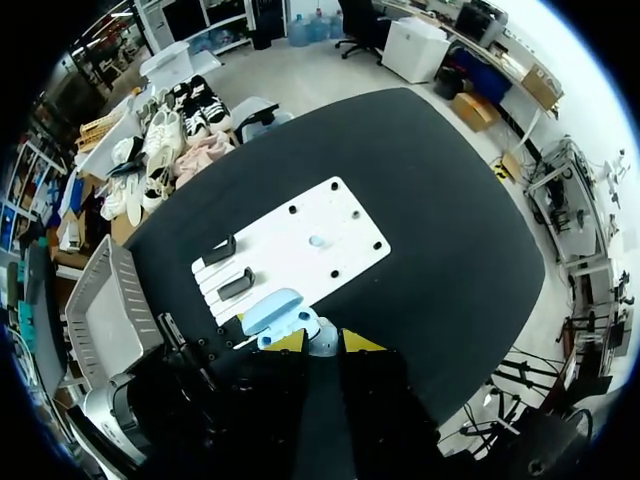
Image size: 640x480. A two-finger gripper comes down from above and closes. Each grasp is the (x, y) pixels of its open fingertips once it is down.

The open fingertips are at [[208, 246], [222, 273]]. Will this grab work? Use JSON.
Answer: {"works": true}

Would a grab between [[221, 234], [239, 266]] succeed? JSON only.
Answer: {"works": true}

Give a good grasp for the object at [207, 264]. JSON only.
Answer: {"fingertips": [[218, 243], [229, 265]]}

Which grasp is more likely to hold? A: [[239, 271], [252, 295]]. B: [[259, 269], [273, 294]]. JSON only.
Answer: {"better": "A", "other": "finger_hits_object"}

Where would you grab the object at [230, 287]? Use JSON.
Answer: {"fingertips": [[234, 274], [247, 298]]}

